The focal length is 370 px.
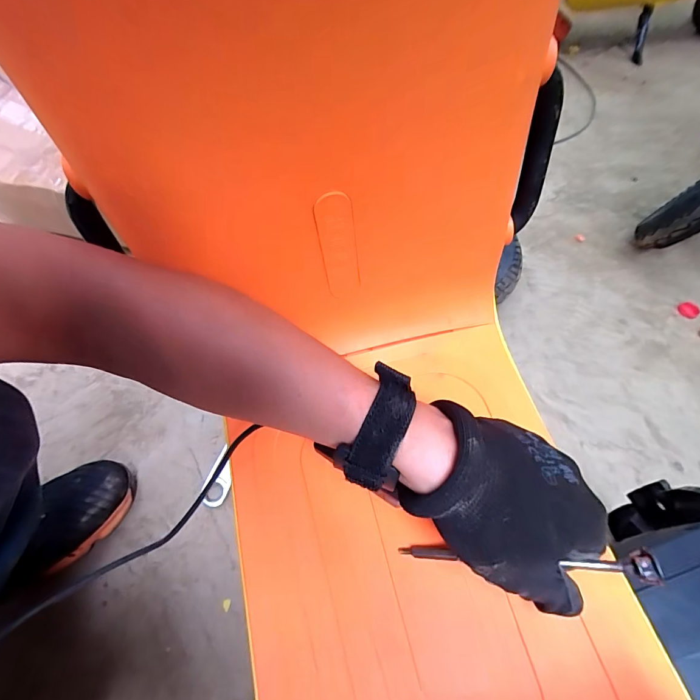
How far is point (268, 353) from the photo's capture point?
19.7 cm

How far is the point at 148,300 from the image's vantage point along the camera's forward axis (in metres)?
0.195

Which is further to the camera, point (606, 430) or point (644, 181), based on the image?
point (644, 181)

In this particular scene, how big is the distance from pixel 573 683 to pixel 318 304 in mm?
285

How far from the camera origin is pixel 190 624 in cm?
44.6

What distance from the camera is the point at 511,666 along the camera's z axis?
0.231 meters

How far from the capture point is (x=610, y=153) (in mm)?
1018

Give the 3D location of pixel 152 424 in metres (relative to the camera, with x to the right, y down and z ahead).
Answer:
(-0.310, 0.114, 0.562)

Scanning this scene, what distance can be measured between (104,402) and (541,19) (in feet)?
2.245

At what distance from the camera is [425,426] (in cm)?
19.4

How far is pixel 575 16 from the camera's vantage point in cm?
124.0

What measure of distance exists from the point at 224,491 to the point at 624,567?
0.444 metres

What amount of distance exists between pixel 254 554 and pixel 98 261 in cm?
23.6

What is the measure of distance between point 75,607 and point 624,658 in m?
0.545

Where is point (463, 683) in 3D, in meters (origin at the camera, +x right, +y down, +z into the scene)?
(0.063, 0.190, 0.230)

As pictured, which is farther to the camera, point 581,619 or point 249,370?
point 581,619

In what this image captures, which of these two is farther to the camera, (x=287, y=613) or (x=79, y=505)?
(x=79, y=505)

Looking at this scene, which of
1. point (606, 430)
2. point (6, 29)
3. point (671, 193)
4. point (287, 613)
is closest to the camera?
point (6, 29)

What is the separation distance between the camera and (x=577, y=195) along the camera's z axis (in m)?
0.909

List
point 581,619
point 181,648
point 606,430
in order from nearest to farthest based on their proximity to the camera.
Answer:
point 581,619 → point 181,648 → point 606,430

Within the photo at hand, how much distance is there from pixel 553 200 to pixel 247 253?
2.811ft

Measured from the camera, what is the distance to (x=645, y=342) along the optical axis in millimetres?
693

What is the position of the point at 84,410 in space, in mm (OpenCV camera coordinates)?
(-426, 95, 567)
